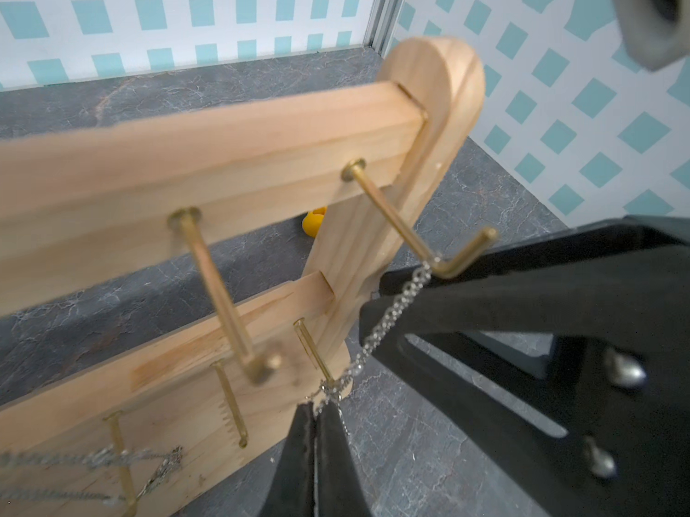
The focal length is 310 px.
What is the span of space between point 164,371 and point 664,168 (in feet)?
1.61

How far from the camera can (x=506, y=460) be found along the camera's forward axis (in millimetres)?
89

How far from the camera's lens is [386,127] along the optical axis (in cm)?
7.1

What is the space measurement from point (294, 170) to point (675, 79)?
0.45m

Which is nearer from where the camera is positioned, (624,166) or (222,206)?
(222,206)

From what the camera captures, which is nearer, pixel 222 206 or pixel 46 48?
pixel 222 206

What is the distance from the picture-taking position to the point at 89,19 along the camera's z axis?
303 millimetres

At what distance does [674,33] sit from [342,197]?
7.3 centimetres

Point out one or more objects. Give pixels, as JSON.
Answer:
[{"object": "thin silver necklace", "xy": [390, 313]}]

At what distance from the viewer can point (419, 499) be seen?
0.20 m

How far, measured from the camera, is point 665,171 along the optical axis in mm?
361

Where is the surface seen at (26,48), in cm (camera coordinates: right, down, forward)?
(-33.3, -20.5, 28.5)

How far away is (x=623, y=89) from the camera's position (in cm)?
36.0

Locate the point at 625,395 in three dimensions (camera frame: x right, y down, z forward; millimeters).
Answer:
(56, 26, 70)

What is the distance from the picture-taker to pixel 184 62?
395 millimetres

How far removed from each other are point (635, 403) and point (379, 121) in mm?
75

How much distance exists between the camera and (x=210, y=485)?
16.4cm
